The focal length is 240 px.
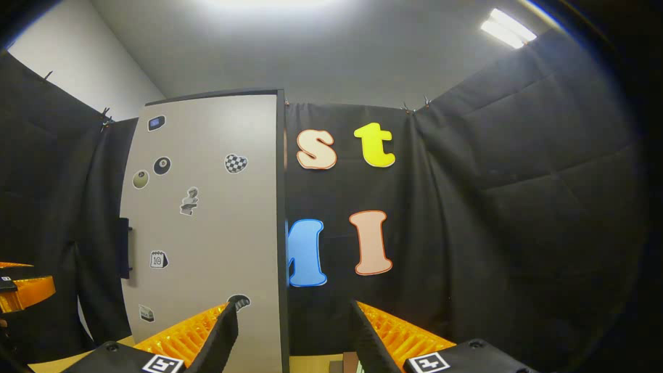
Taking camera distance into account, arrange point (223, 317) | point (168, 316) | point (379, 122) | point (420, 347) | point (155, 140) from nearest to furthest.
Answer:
point (420, 347), point (223, 317), point (168, 316), point (155, 140), point (379, 122)

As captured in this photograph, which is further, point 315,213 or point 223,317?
point 315,213

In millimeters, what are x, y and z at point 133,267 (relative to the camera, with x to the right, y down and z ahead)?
(-382, 174, 302)

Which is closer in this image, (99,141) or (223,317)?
(223,317)

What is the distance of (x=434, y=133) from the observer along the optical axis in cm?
98.8

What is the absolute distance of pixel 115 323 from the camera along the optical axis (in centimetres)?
52.4

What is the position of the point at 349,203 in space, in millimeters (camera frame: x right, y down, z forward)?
(82, 83, 1007)

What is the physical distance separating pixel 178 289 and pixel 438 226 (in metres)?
0.921

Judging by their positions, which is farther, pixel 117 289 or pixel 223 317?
pixel 117 289

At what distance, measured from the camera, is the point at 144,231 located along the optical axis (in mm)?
329

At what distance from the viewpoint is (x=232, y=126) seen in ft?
1.372

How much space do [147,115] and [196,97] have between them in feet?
0.441

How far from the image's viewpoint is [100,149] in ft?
2.467

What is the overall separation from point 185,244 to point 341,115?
105.9 cm

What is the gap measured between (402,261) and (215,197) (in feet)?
2.728

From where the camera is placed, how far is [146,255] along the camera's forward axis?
0.316 m

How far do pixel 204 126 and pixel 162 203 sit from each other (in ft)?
0.647

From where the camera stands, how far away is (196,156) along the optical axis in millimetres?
389

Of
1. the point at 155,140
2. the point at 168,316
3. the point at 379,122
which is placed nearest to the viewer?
the point at 168,316

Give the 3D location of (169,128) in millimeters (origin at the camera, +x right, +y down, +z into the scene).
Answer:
(-343, -155, 400)

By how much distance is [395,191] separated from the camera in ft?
3.391

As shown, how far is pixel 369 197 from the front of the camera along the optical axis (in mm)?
1023

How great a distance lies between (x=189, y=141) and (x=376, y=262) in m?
0.857
